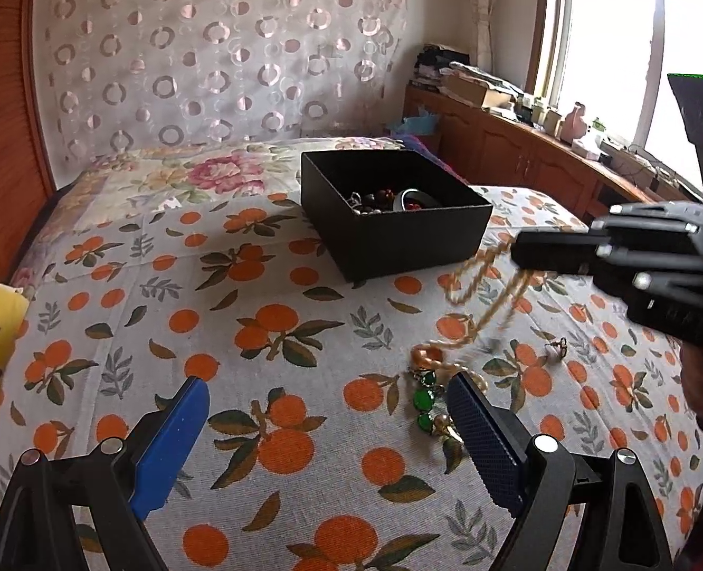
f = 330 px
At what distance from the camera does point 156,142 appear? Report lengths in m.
That's 1.595 m.
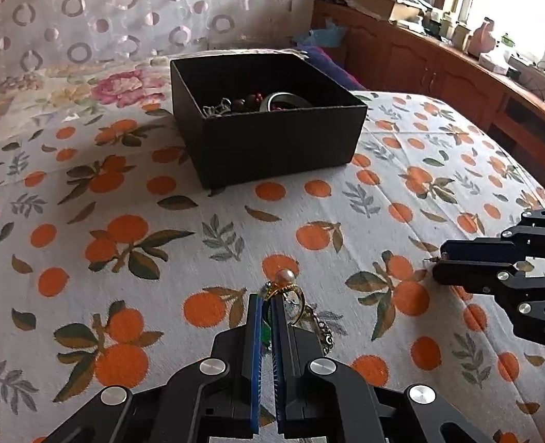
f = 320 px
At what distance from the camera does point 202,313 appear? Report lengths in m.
That's 0.155 m.
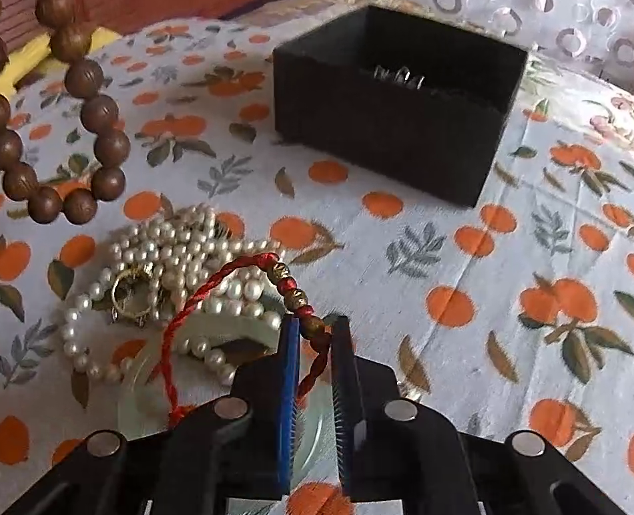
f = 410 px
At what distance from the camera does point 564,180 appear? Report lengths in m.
That's 0.227 m.
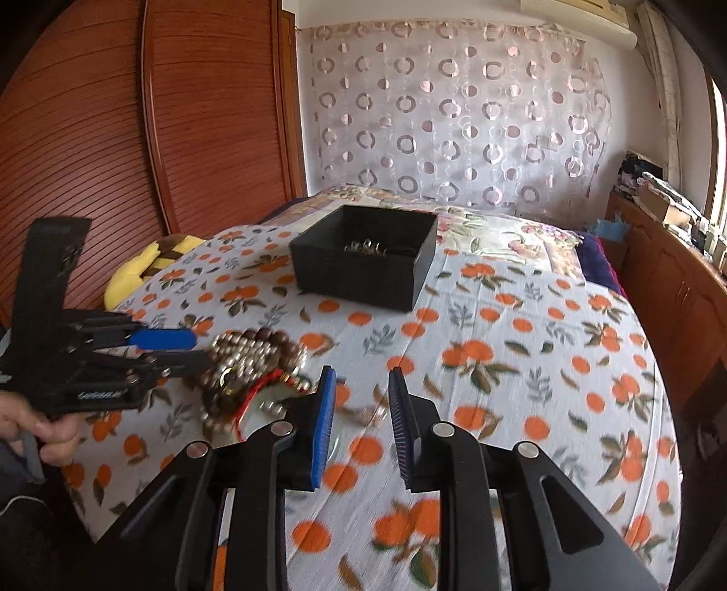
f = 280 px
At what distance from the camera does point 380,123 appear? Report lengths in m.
That's 1.777 m.
